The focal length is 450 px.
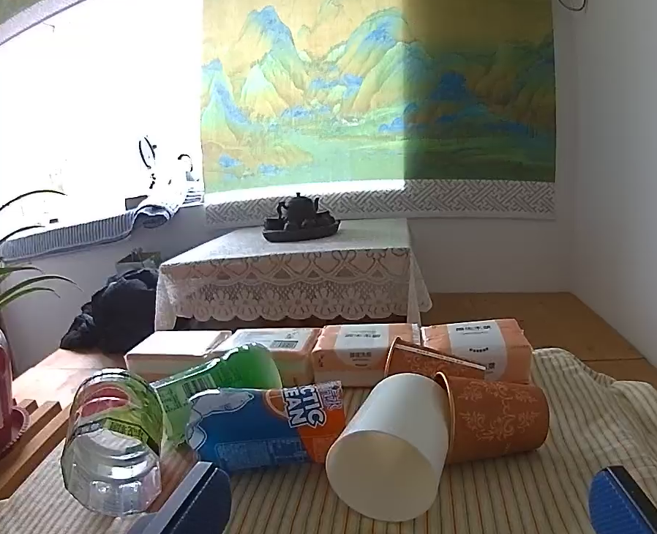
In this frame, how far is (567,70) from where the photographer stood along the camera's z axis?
155.5cm

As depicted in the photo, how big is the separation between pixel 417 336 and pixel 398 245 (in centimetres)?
71.6

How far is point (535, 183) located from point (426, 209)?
18.47 inches

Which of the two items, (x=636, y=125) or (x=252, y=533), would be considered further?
(x=636, y=125)

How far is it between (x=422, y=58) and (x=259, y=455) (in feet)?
5.599

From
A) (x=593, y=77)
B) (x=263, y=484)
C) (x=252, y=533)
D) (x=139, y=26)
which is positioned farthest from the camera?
(x=139, y=26)

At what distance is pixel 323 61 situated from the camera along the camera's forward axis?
1712 millimetres

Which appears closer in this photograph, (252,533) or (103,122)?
(252,533)

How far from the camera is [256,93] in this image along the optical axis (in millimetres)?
1781

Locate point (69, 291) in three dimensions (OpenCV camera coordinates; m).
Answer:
(-1.373, 0.070, 2.099)

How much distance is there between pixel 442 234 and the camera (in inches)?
70.76

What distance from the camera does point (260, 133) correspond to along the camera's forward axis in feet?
5.960

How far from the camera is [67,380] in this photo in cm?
127.7

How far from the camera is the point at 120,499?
0.280 m

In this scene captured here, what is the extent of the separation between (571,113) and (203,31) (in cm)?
159.0

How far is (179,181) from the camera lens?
263.8cm

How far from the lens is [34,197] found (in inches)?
104.58

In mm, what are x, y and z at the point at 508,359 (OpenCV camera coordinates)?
(177, 90, 415)

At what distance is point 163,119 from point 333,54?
132.8cm

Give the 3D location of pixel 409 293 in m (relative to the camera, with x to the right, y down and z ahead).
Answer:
(0.205, 0.066, 1.134)

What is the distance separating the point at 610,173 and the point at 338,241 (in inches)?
38.07

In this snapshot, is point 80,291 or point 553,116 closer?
point 553,116

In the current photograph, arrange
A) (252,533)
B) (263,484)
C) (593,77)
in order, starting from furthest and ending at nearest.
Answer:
(593,77)
(263,484)
(252,533)
